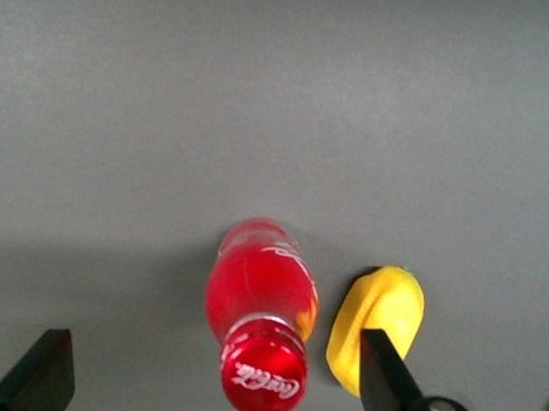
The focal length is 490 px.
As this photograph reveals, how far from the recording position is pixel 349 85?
32.8cm

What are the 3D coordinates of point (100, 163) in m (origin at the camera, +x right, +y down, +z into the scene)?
(-0.119, -0.028, 0.324)

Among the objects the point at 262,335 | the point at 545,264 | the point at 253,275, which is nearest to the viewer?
the point at 262,335

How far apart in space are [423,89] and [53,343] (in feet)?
0.93

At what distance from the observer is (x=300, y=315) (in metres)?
0.19

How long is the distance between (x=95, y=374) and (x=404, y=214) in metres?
0.24

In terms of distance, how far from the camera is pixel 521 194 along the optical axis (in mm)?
342

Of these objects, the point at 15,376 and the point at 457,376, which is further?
the point at 457,376

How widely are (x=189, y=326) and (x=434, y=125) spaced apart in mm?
216

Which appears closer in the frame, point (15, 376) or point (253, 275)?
point (15, 376)

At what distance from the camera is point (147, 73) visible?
319 mm

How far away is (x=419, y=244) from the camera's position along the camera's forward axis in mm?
342

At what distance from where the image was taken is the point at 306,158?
0.33 metres

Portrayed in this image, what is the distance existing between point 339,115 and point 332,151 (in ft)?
0.08

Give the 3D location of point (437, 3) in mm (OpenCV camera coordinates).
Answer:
(109, -137, 326)

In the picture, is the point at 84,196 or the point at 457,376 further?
the point at 457,376

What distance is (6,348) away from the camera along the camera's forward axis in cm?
33.3

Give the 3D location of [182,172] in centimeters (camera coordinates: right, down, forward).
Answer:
(-6.2, -2.3, 32.8)

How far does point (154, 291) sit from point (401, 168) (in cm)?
18.8

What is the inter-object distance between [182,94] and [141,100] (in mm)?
29

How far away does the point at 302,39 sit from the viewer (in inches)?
12.72

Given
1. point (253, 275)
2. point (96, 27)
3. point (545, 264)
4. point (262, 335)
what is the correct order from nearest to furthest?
point (262, 335), point (253, 275), point (96, 27), point (545, 264)

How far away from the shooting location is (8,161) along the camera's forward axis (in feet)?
1.05
